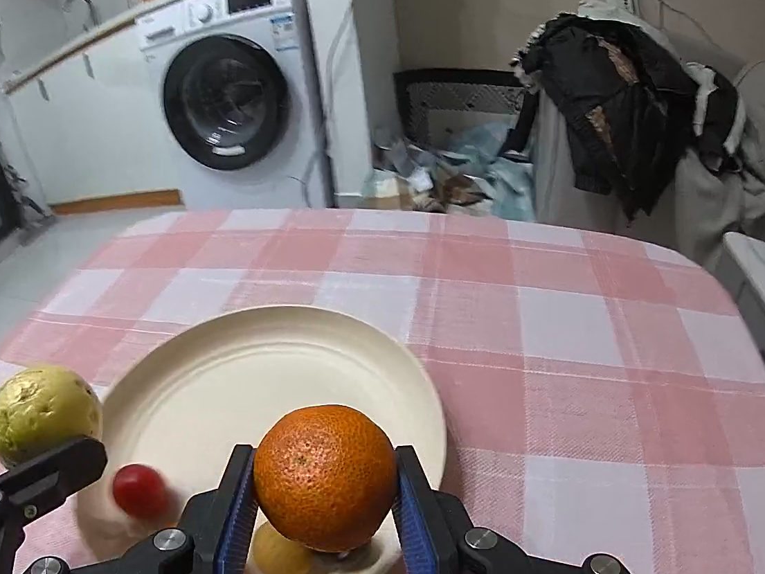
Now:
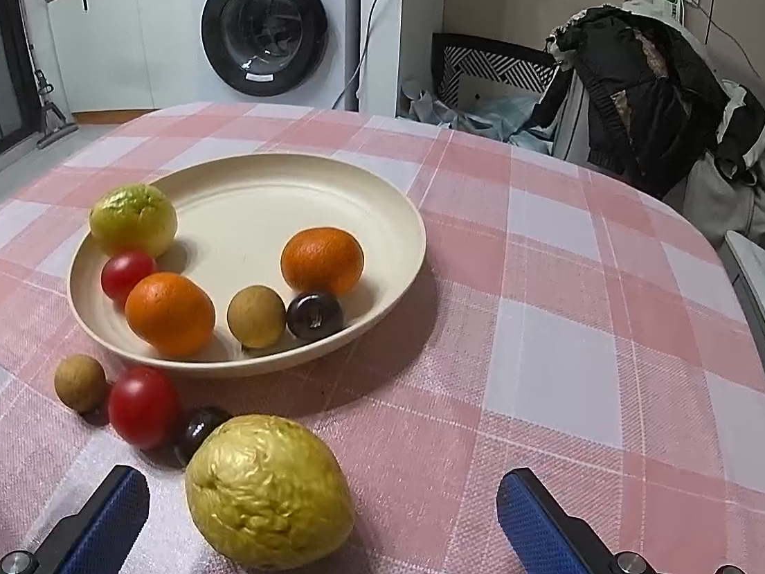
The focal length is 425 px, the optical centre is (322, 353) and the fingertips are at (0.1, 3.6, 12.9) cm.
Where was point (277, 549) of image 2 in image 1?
out of view
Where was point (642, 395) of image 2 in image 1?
[674, 527]
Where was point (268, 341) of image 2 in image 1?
out of view
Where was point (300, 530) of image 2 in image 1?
out of view
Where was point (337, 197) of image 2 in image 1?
[338, 355]
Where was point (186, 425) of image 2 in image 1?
out of view
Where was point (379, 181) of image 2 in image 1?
[379, 334]
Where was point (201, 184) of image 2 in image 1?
[188, 354]
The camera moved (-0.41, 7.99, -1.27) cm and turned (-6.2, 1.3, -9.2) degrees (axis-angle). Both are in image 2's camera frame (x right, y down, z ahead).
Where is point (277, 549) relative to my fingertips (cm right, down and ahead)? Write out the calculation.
Same point in image 1: out of view, so can't triangulate
Depth by eye ≈ 11.0 cm
Right of the camera ≈ -1.2 cm
Down from the camera ≈ 5.5 cm
Offset = (right, down, depth) − fingertips = (-1.2, 5.5, 11.0) − (0.1, 3.6, 12.9) = (-1.3, 1.9, -1.9) cm
Is that point where the fingertips would close? maybe
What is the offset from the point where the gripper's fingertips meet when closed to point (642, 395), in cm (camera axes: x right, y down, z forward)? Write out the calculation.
Same point in image 1: (674, 527)
Lens distortion: too large to triangulate
Depth by eye ≈ 17.7 cm
Right of the camera ≈ 16.9 cm
Down from the camera ≈ 2.2 cm
Offset = (right, down, depth) − fingertips = (16.9, 2.2, 17.7) − (0.1, 3.6, 12.9) = (16.8, -1.4, 4.8) cm
Is that point where the fingertips would close? no
